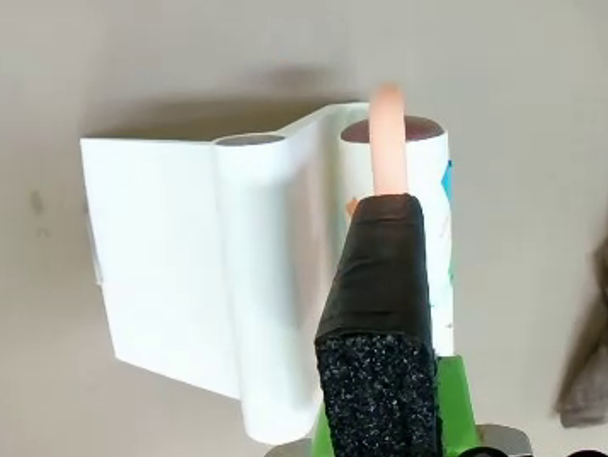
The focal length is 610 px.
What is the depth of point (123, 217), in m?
0.23
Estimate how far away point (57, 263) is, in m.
0.24
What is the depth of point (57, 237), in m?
0.24
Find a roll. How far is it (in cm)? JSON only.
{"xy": [256, 166], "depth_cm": 18.2}
